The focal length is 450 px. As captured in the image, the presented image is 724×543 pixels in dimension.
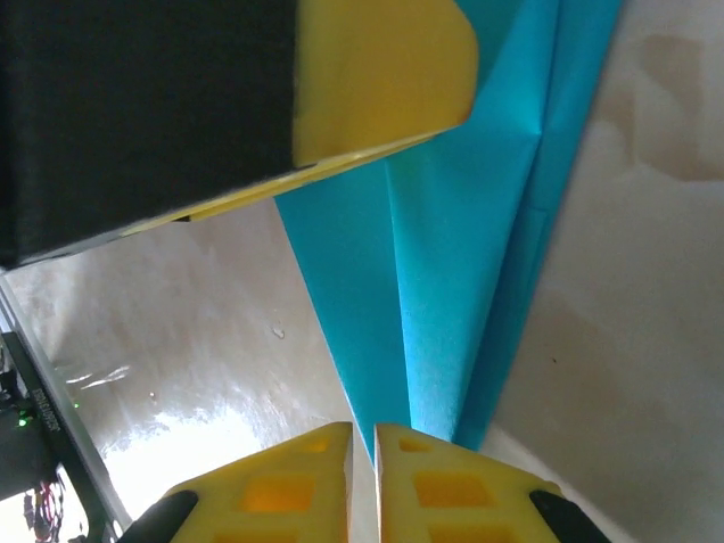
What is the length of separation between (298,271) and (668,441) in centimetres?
10.0

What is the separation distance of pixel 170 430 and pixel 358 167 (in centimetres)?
16.4

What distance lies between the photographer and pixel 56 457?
0.308 m

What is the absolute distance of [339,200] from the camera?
0.380 ft

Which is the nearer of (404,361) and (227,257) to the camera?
(404,361)

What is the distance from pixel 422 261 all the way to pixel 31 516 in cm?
40.8

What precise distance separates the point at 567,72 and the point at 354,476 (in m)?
0.117

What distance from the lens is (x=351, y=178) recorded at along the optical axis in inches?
4.46

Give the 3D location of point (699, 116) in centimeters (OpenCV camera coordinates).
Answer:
(5.5, -2.5, 7.3)

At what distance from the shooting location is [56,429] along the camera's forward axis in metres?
0.315

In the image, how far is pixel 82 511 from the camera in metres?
0.283

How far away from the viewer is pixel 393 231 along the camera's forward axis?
107mm

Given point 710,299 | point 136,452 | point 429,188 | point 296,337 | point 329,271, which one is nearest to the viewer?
point 710,299

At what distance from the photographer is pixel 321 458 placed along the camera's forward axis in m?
0.073

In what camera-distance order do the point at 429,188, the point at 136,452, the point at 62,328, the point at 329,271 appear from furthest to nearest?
the point at 62,328, the point at 136,452, the point at 329,271, the point at 429,188

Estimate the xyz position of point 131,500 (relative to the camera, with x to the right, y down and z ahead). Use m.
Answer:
(-0.129, 0.128, 0.248)

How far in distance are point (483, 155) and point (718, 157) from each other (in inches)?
1.52

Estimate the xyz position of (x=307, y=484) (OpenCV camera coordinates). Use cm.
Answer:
(-0.8, 3.3, 6.9)

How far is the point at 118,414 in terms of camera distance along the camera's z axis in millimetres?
245

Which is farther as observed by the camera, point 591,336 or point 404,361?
point 404,361

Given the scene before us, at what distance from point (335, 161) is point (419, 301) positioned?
0.053m

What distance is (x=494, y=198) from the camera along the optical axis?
91 millimetres

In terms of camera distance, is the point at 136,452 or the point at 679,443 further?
the point at 136,452
